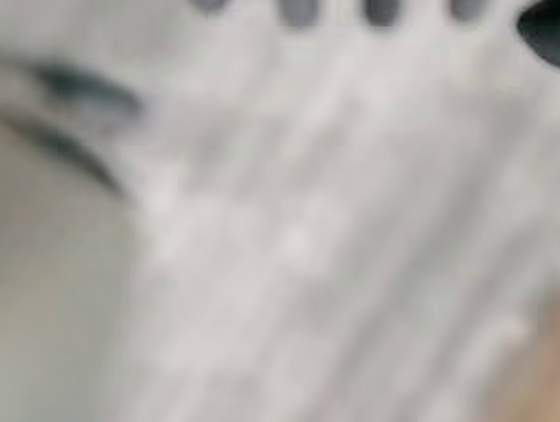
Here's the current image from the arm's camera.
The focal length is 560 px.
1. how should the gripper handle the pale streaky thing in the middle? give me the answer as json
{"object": "pale streaky surface", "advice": "the view is too blurry to tell what it is, so get a clearer look first, then approach slowly and use light force"}
2. Guess how far point (199, 398) is from the lens. A rough figure will do.
0.64 m
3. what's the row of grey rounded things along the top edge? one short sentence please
they look like the rounded tips of dark grey prongs or ridges, maybe part of the gripper, but it's too cropped to be sure.
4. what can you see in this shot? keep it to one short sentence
a blurry pale streaky surface, a row of dark rounded tips along the top, some dark curved shapes on the left and a tan patch at the lower right.
5. Given point (450, 89) and point (293, 12), return the one closer to the camera.
point (293, 12)
6. Depth to the point near (317, 286), please. A rough figure will do.
0.62 m
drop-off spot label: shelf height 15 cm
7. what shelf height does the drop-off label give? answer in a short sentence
the label gives a shelf height of 15 cm.
